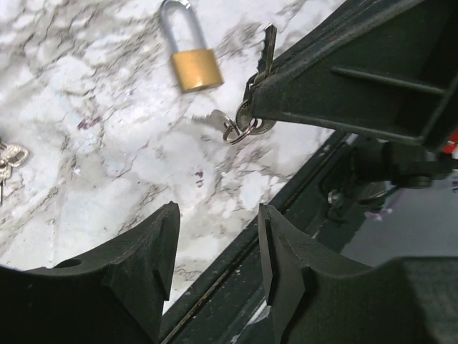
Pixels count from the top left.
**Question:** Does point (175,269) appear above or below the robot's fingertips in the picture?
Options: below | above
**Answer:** below

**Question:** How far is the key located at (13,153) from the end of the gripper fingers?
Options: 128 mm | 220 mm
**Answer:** 220 mm

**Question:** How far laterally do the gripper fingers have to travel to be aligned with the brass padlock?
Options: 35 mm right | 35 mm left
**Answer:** 35 mm left

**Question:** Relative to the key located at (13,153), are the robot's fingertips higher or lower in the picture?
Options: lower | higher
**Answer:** lower

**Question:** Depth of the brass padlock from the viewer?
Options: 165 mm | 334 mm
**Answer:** 334 mm

